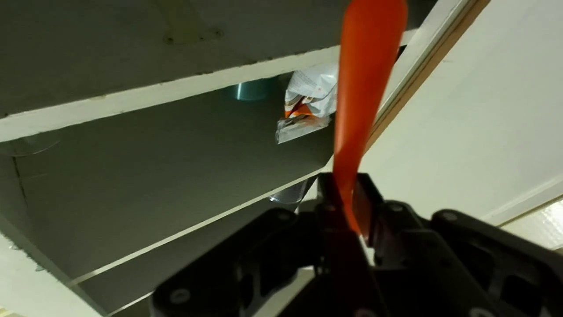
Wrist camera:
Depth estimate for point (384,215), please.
12.3 centimetres.

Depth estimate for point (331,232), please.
10.3 centimetres.

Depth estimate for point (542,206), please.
70.9 centimetres.

